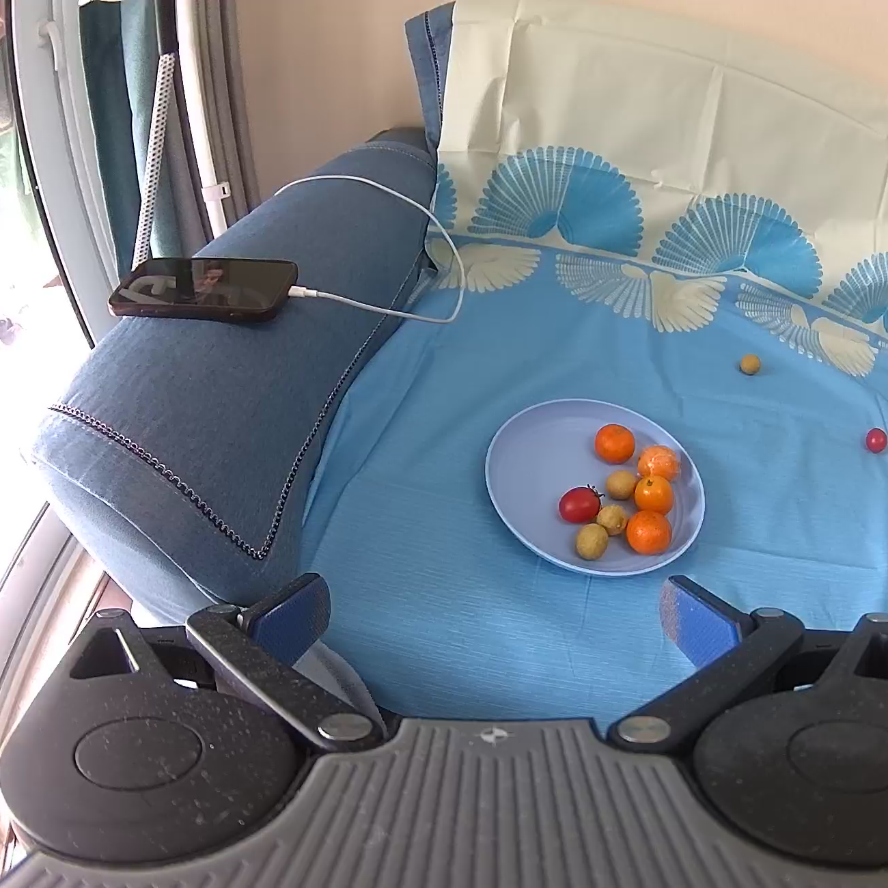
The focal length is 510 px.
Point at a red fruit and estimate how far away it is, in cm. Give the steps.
Pixel: (578, 504)
Edge pixels: (558, 504), (600, 504)
Size in pixels = 600 - 558 = 42 px
Actual size ~ 3.5 cm
Distance from the camera = focal length * actual size / size in pixels = 510 * 3.5 / 42 = 42.5 cm
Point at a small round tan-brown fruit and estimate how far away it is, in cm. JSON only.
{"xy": [589, 537], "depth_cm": 39.5}
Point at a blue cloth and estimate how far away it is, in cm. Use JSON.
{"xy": [453, 621], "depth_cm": 36.7}
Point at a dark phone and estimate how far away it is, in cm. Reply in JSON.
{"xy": [161, 288], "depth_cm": 33.8}
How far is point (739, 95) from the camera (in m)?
0.542
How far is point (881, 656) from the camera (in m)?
0.073
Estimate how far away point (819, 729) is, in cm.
5.0
